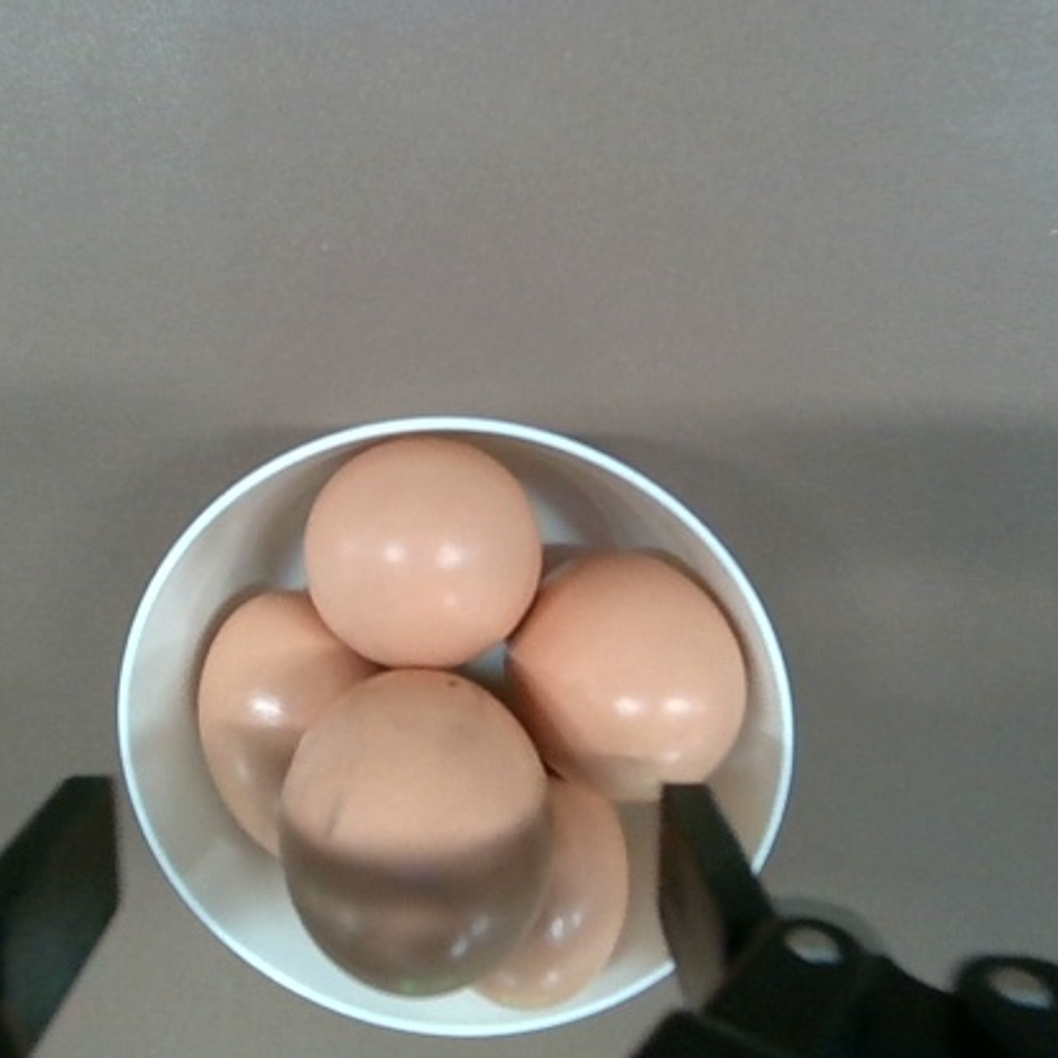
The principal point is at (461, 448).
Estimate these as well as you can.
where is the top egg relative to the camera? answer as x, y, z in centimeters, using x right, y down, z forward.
[-0.6, 5.4, 14.5]

